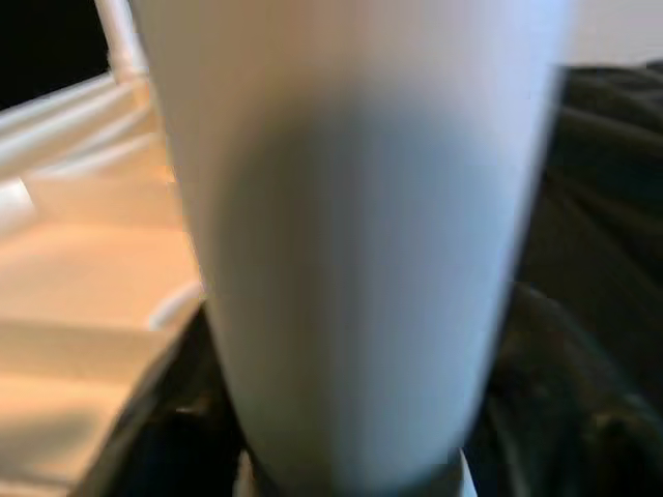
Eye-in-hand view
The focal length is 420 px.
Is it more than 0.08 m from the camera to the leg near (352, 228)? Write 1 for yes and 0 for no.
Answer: 0
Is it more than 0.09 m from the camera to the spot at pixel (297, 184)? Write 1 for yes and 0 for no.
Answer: 0
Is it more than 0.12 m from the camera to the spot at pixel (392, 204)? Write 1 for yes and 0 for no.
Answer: 0
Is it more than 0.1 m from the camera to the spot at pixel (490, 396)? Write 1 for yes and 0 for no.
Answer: 0
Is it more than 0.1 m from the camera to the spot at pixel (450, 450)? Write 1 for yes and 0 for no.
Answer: 0
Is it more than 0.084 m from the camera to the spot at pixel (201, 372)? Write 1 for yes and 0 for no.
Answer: 0
